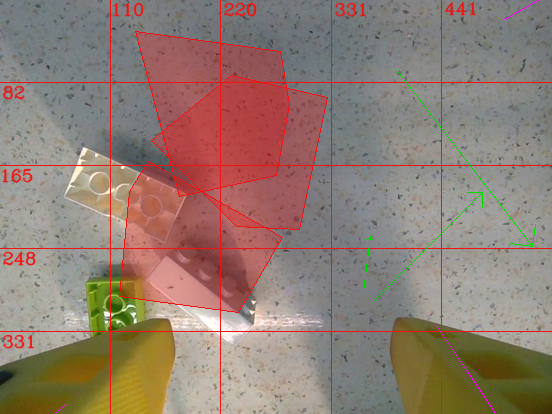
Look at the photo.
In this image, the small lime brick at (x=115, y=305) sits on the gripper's left.
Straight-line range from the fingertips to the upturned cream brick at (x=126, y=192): 14.0 centimeters.
